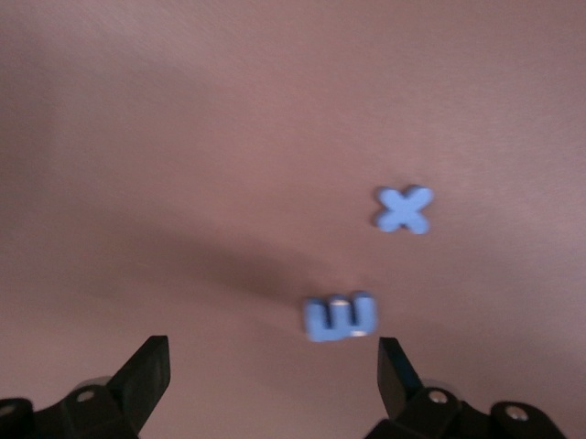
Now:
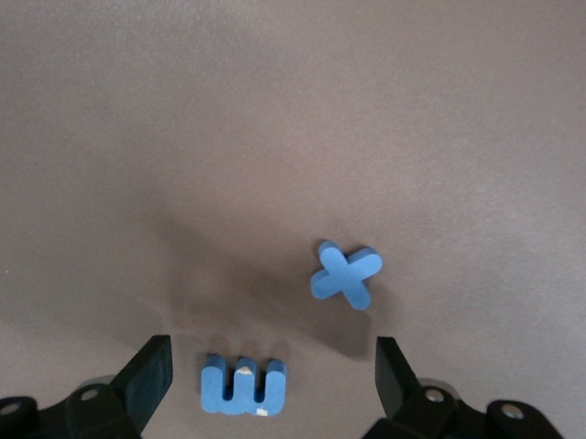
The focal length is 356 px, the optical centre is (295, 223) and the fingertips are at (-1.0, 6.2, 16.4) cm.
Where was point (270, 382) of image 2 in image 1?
[360, 308]
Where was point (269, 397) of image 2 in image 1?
[363, 320]
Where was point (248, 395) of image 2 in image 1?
[346, 322]
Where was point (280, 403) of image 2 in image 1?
[372, 322]
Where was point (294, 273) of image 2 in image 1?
[361, 216]
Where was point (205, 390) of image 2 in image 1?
[309, 324]
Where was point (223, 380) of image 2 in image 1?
[323, 314]
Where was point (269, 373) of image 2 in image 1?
[358, 301]
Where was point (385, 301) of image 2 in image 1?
[439, 224]
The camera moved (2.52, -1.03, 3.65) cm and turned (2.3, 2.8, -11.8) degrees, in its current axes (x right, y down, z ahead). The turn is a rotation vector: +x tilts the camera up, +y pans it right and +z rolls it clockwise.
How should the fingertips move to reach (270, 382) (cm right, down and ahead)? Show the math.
Same point in image 1: (360, 308)
Lens distortion: small
With the camera's turn undone = (360, 308) rotated by (-2.3, -2.8, 11.8) degrees = (323, 332)
Disparity in x = 323 - 270 = 53 px
Pixels from centre = 323 - 295 = 28 px
Depth = (focal length * move right - pixels from centre * move ahead) / disparity = (356 * 2.52 - 28 * 3.65) / 53 = (897.12 - 102.2) / 53 = 794.92 / 53 = 15.0 cm
Right of the camera = (x - centre x) * depth / focal length = (270 - 295) * 15.0 / 356 = -1.1 cm
Down from the camera = (y - centre y) * depth / focal length = (382 - 223) * 15.0 / 356 = 6.7 cm
From the fingertips = (right, down, depth) - fingertips = (-1.1, 6.7, 15.0) - (-1.0, 6.2, 16.4) = (-0.1, 0.5, -1.4) cm
Would the fingertips close on that exact spot? yes
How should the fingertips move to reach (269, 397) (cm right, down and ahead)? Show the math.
Same point in image 1: (363, 320)
Lens distortion: small
With the camera's turn undone = (363, 320) rotated by (-2.3, -2.8, 11.8) degrees = (323, 345)
Disparity in x = 323 - 269 = 54 px
Pixels from centre = 323 - 295 = 28 px
Depth = (focal length * move right - pixels from centre * move ahead) / disparity = (356 * 2.52 - 28 * 3.65) / 54 = (897.12 - 102.2) / 54 = 794.92 / 54 = 14.7 cm
Right of the camera = (x - centre x) * depth / focal length = (269 - 295) * 14.7 / 356 = -1.1 cm
Down from the camera = (y - centre y) * depth / focal length = (397 - 223) * 14.7 / 356 = 7.2 cm
From the fingertips = (right, down, depth) - fingertips = (-1.1, 7.2, 14.7) - (-1.0, 6.2, 16.4) = (-0.1, 1.0, -1.7) cm
Would the fingertips close on that exact spot? yes
